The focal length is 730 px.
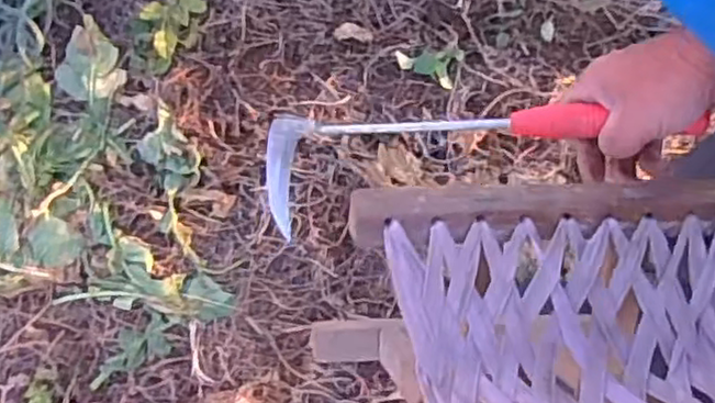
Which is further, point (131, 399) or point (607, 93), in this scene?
point (131, 399)

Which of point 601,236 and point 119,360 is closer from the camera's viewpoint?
point 601,236

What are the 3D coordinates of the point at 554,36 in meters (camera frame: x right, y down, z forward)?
(0.346, -0.291, 1.294)

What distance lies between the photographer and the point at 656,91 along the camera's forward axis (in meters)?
0.485

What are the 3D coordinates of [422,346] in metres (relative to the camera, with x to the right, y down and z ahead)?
(0.040, 0.090, 0.463)

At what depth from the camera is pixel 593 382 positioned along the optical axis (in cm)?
47.4

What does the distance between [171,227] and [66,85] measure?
1.007 feet

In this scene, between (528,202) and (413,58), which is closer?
(528,202)

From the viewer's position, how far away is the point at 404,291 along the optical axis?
0.457 m

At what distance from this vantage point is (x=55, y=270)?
46.45 inches

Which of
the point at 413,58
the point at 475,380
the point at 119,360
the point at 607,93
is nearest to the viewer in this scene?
the point at 475,380

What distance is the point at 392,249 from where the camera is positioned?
17.88 inches

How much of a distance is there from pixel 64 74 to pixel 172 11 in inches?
8.79

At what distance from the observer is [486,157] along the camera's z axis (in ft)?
4.034

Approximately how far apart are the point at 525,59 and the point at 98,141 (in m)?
0.752

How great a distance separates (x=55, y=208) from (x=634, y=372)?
0.988m

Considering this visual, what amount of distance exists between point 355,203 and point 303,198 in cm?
76.7

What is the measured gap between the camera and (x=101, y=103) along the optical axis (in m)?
1.231

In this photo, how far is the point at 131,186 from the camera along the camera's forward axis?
3.996 ft

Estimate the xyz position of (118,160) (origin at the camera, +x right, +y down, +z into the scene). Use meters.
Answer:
(-0.405, -0.069, 1.222)

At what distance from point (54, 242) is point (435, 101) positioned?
0.680 meters

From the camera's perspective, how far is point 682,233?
0.492m

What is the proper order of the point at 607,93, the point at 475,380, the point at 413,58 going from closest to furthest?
the point at 475,380 < the point at 607,93 < the point at 413,58
